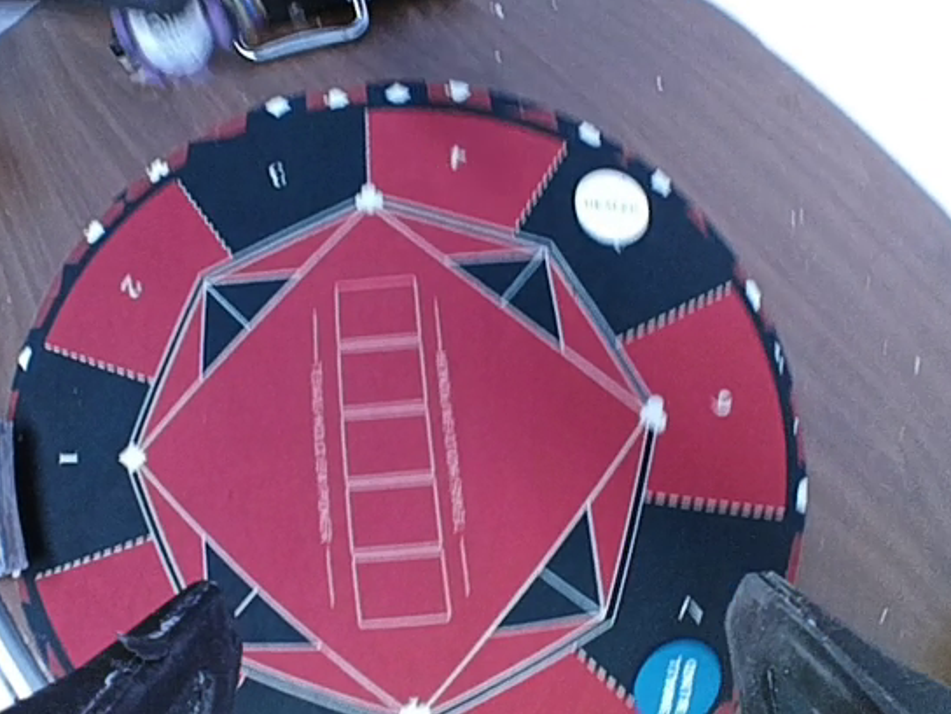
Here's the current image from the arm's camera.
If this photo were flipped vertically, would the round blue disc appear on the left or right side of the gripper? Format: JSON
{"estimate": "right"}
To push the black case at [301, 6] off the nearer of the photo's left and right edges, which side of it do I poke, left or right? Format: JSON
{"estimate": "right"}
